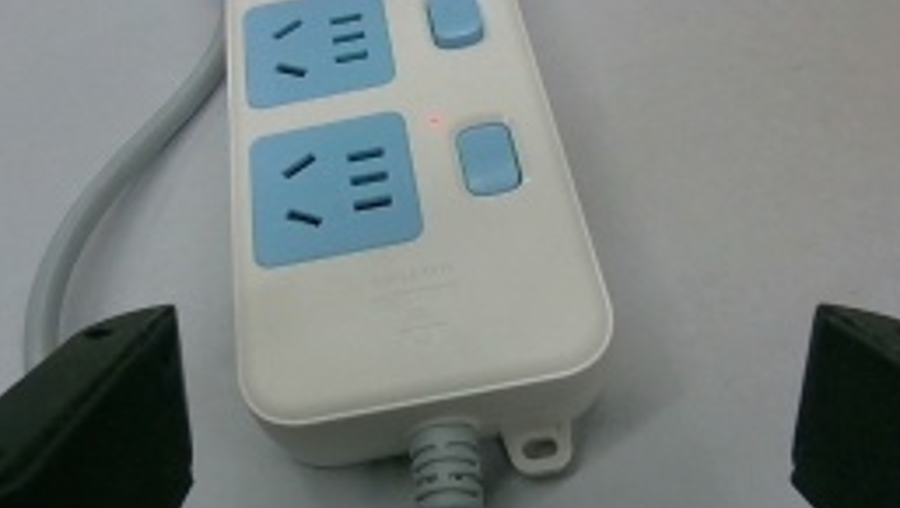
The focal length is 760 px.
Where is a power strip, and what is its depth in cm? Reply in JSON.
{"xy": [421, 299], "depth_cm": 14.7}
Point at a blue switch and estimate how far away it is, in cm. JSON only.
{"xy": [481, 141], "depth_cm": 16.1}
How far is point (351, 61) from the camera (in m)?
0.175
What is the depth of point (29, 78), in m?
0.226
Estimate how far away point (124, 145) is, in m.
0.200
